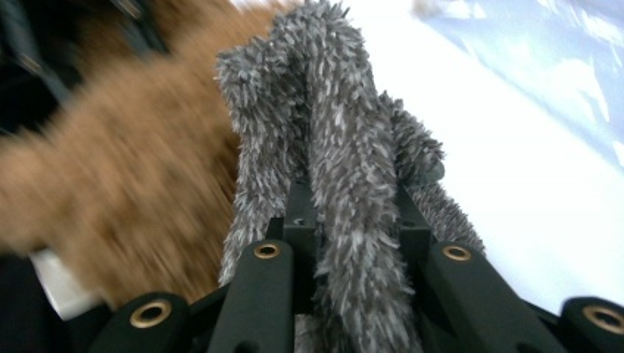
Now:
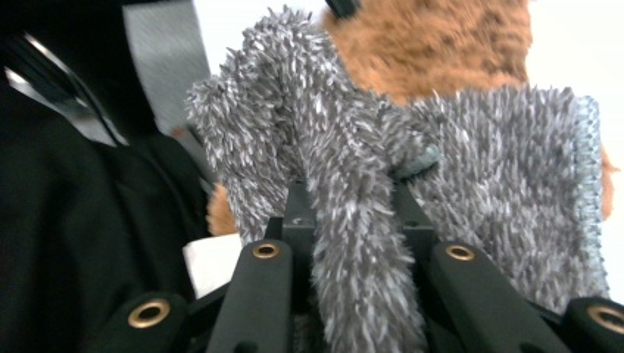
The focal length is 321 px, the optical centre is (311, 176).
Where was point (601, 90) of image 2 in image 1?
[492, 95]
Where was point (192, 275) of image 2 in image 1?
hidden
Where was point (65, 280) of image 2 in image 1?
out of view
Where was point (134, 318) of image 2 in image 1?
on the gripper
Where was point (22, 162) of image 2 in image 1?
out of view
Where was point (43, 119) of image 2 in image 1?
out of view
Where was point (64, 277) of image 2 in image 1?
out of view
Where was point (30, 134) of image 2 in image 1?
out of view
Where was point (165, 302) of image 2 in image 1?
on the gripper
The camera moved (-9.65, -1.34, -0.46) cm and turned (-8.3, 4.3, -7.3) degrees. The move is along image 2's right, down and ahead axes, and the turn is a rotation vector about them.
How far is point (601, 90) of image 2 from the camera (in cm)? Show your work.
Same point in image 1: (492, 95)
Lens distortion: small
Without the rotation = (492, 95) rotated by (8.3, -4.3, 7.3) degrees = (480, 71)
Shift in x = 480 - 601 = -121 px
Pixels from centre = 480 - 311 = 169 px
Depth = (focal length × move right - pixels from centre × move ahead) / shift = (321 × (-9.65) - 169 × (-0.46)) / (-121) = (-3097.65 - (-77.74)) / (-121) = -3019.91 / (-121) = 25.0 cm
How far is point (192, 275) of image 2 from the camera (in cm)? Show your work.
Same point in image 1: hidden, so can't triangulate
Depth ≈ 27.3 cm
